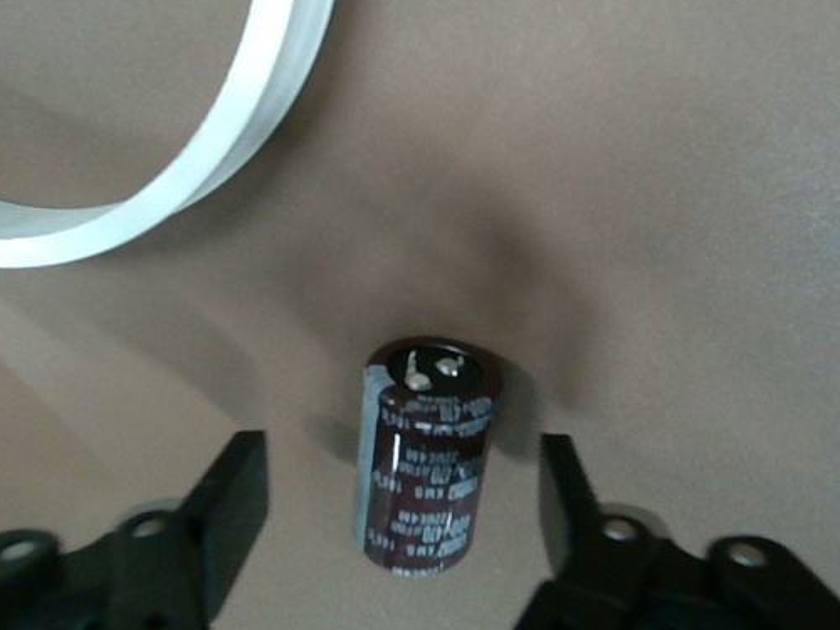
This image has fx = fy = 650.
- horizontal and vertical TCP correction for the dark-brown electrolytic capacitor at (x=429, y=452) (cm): right 0.8, up 2.1
